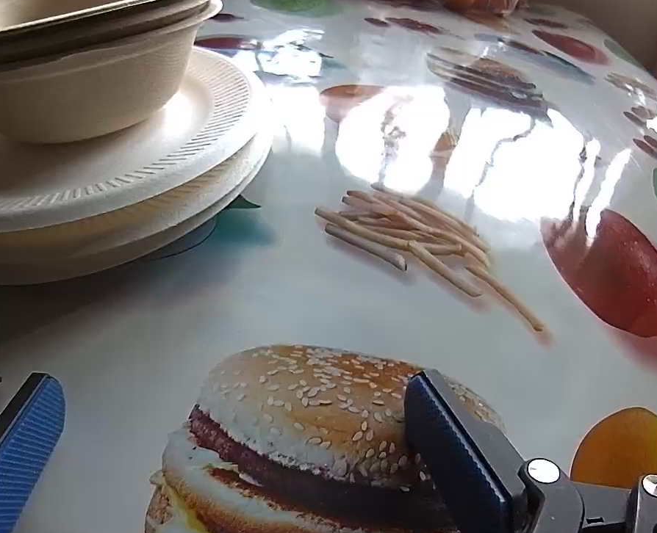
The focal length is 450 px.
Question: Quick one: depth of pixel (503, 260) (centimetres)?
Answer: 17.0

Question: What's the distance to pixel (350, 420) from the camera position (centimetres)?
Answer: 11.8

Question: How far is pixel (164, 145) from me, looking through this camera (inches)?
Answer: 6.3

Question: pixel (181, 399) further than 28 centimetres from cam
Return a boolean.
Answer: false

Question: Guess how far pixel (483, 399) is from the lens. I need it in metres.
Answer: 0.128

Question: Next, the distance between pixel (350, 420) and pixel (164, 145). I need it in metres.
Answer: 0.120

